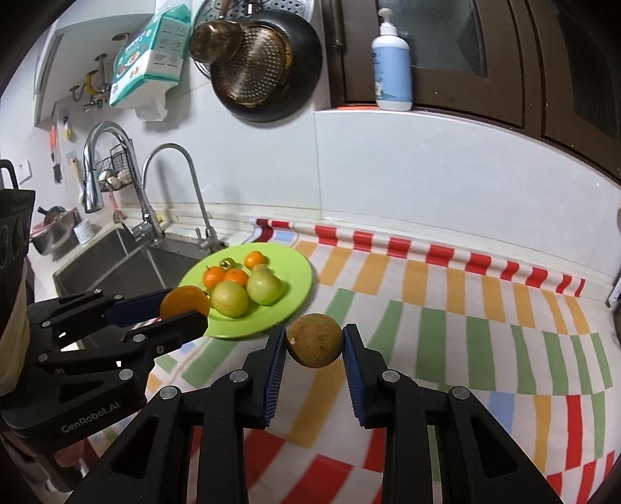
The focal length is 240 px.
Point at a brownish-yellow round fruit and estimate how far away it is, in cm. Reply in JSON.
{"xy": [314, 340], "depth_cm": 10.4}
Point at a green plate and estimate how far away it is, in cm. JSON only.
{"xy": [299, 271], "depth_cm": 37.0}
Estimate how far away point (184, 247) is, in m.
0.540
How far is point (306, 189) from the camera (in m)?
0.432
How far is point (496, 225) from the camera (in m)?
0.312
